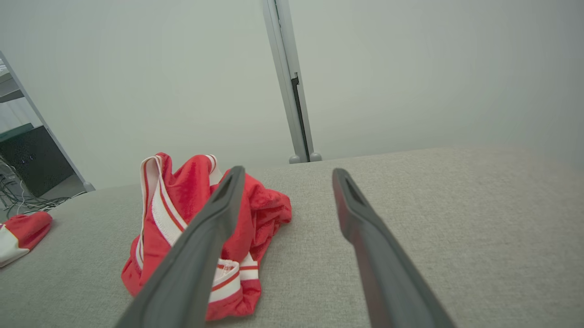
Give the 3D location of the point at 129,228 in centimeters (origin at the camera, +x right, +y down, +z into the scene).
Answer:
(-26.1, 10.8, 35.5)

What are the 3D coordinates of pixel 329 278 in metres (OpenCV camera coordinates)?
(0.037, 0.112, 0.212)

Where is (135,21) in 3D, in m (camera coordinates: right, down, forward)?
(-0.455, -0.414, 0.632)

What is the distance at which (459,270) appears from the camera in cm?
19.4

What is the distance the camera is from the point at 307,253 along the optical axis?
0.791 ft

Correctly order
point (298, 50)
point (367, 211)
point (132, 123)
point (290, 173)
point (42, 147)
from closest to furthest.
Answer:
point (367, 211)
point (290, 173)
point (298, 50)
point (132, 123)
point (42, 147)

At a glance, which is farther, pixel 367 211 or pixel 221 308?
pixel 221 308

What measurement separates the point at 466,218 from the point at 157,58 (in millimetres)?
837

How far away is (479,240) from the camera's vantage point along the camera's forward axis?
0.708ft

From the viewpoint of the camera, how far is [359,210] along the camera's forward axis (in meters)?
0.081

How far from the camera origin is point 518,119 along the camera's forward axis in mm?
585

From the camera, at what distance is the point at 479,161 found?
333 mm

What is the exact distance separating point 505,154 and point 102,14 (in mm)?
1042

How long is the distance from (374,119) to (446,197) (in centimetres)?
42.0

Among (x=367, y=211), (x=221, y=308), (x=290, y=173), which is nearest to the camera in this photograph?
(x=367, y=211)

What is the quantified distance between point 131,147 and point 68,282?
69.7 centimetres

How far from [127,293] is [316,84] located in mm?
600

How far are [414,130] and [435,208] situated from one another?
1.501ft

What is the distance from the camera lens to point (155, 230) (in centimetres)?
20.4

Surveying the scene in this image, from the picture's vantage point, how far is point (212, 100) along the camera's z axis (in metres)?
0.709

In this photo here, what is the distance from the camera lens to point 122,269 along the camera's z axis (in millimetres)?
274

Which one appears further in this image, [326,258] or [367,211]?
[326,258]

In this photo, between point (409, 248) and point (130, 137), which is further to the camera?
point (130, 137)
